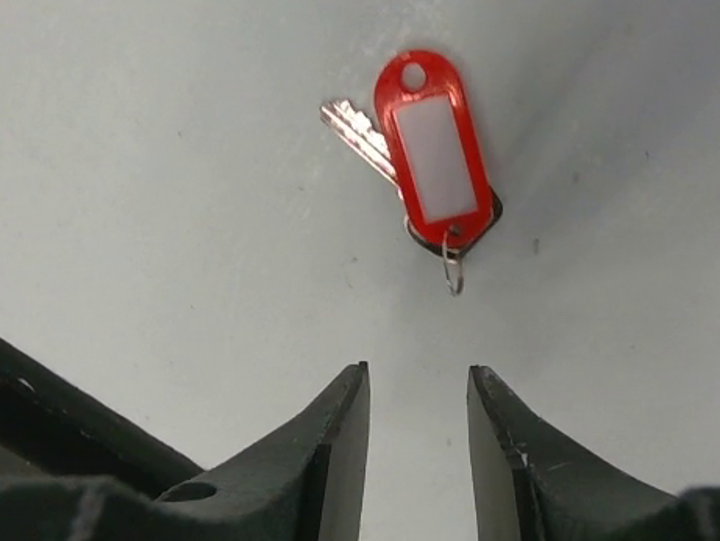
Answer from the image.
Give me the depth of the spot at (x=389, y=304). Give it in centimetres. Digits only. 17.6
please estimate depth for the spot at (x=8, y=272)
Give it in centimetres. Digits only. 20.0
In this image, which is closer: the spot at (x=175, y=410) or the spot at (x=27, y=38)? spot at (x=27, y=38)
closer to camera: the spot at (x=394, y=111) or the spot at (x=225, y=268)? spot at (x=394, y=111)
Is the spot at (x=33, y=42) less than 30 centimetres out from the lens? Yes.
